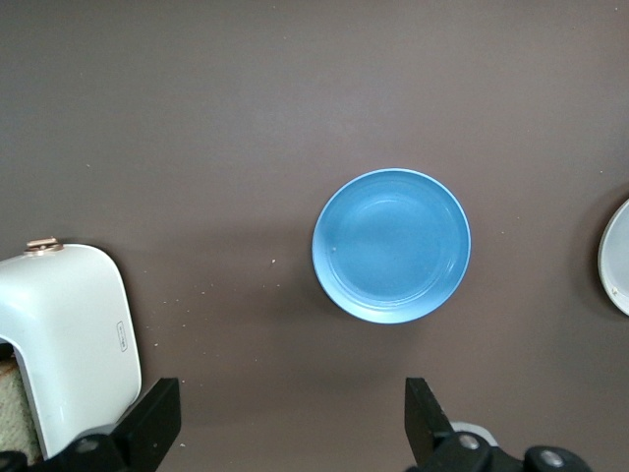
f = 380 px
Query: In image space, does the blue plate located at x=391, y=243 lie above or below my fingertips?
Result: Above.
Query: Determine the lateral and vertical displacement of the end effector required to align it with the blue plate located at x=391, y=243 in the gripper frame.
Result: Right: 0.105m, up: 0.029m.
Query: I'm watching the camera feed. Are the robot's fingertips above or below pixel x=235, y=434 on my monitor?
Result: Above.
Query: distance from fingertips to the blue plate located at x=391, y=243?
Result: About 0.350m.
